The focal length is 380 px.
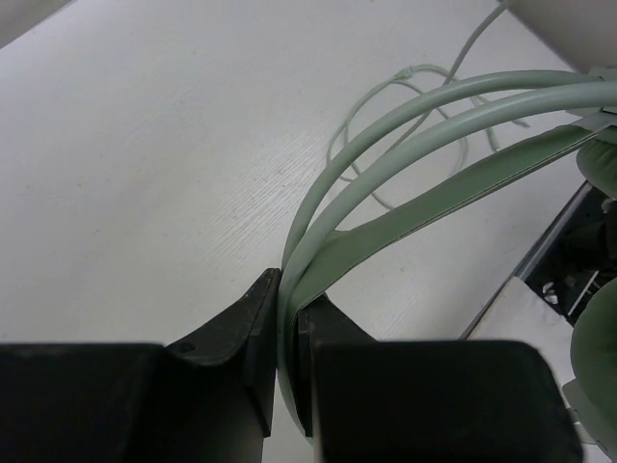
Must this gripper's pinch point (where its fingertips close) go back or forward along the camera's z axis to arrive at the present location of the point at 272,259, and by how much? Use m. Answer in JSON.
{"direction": "forward", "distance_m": 0.333}

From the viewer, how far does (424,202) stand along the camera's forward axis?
106 mm

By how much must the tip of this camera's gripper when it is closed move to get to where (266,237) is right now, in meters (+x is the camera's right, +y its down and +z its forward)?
(-0.051, -0.015, 0.338)

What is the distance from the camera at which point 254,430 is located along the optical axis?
66mm

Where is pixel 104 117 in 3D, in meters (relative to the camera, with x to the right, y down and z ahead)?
(-0.270, -0.156, 0.488)

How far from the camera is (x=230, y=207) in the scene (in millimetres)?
488

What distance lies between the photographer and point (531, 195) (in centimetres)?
55.2

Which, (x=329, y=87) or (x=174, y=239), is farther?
(x=329, y=87)

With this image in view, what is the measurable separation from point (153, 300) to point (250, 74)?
1.087 ft

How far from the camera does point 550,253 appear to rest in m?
0.530

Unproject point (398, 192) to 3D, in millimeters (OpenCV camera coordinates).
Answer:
(122, -62, 524)

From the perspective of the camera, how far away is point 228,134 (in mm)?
507

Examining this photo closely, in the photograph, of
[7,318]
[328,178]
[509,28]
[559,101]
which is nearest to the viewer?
[559,101]

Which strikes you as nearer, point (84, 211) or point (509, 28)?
point (84, 211)

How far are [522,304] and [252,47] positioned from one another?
522 mm

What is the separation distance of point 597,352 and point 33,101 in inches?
24.40

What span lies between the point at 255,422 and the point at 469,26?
70.3cm

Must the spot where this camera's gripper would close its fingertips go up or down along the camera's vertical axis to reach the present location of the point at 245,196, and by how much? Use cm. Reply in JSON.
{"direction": "up", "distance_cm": 6.9}

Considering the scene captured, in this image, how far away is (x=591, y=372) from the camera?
0.168 m

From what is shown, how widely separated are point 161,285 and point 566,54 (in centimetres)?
73.4

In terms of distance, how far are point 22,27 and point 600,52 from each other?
2.803 ft

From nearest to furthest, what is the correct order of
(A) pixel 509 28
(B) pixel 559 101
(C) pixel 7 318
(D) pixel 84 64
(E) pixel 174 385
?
(E) pixel 174 385
(B) pixel 559 101
(C) pixel 7 318
(D) pixel 84 64
(A) pixel 509 28

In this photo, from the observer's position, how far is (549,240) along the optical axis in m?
0.533

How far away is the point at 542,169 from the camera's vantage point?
56.3 centimetres

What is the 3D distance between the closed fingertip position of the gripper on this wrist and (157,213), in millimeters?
377

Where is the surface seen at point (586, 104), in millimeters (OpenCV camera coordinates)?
(71, -34, 96)

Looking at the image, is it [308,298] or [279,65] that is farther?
[279,65]
